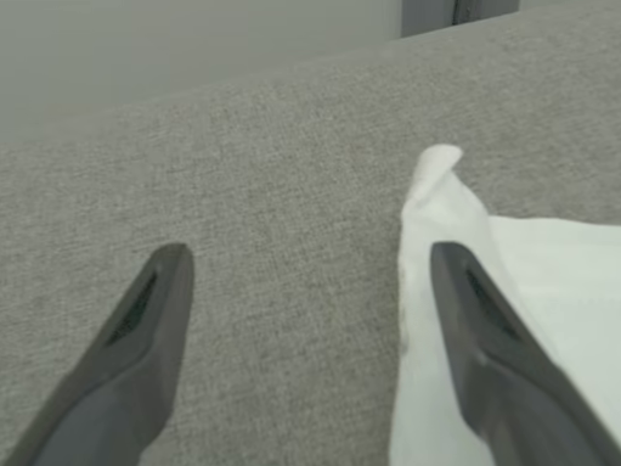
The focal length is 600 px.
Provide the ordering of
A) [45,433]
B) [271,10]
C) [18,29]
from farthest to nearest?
[271,10] → [18,29] → [45,433]

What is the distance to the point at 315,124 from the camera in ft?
0.591

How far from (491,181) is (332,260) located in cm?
4.8

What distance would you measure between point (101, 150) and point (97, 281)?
2.12 inches

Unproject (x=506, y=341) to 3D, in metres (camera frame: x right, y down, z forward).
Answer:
(0.026, 0.014, 0.079)

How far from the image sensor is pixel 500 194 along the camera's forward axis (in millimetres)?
152

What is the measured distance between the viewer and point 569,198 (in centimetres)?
14.9

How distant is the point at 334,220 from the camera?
0.152 m

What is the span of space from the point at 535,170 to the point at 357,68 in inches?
2.83

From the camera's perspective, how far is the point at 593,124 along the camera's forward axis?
0.547 feet

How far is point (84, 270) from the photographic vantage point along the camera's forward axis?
0.150 meters

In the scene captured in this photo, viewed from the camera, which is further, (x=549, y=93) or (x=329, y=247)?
(x=549, y=93)

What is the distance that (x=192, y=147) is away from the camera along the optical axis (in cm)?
18.0

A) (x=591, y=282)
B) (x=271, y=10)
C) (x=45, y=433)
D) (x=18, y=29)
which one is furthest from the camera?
(x=271, y=10)

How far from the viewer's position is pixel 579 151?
0.160 metres

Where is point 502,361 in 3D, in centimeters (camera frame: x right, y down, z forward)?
(2.5, 1.7, 7.6)

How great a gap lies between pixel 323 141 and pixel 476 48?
0.226 feet

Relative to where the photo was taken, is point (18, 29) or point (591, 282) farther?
point (18, 29)

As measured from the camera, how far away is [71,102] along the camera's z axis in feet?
1.720

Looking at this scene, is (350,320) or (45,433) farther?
(350,320)

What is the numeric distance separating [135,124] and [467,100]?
105 millimetres

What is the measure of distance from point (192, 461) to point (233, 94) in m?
0.122

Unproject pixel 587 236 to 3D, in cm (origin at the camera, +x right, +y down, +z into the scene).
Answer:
(6.6, 0.1, 13.9)
